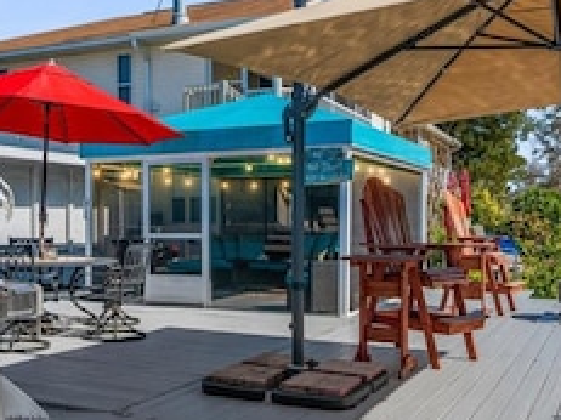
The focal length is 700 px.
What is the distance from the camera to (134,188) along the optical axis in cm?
1096

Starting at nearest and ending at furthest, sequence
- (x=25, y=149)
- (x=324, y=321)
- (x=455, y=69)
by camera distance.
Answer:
(x=455, y=69)
(x=324, y=321)
(x=25, y=149)

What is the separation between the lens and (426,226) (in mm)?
13043

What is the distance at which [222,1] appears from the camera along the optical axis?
63.1 ft

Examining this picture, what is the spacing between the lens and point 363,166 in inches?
397

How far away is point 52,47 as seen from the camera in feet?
53.0

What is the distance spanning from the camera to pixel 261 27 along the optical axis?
10.9 feet

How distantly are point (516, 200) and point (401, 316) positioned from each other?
41.3 ft

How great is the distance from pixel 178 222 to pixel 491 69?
5.10 meters

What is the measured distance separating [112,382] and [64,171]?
11.8 m

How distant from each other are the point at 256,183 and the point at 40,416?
28.8 feet

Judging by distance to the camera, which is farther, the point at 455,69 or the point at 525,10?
the point at 455,69

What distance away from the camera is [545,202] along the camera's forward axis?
16.0 meters

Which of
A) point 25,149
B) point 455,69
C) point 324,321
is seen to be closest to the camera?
point 455,69

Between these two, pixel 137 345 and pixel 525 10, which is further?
pixel 137 345

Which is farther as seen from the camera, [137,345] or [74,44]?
[74,44]

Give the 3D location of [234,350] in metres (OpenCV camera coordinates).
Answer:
(-0.44, 1.28, 6.22)

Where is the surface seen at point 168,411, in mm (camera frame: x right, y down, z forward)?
(-702, 1245, 4202)

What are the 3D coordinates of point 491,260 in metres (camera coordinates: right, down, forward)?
(2.81, 0.70, 9.66)

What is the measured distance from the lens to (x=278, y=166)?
32.7 ft

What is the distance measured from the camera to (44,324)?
22.7 ft

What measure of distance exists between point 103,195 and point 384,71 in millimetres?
7262

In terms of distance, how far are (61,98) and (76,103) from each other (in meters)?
0.13
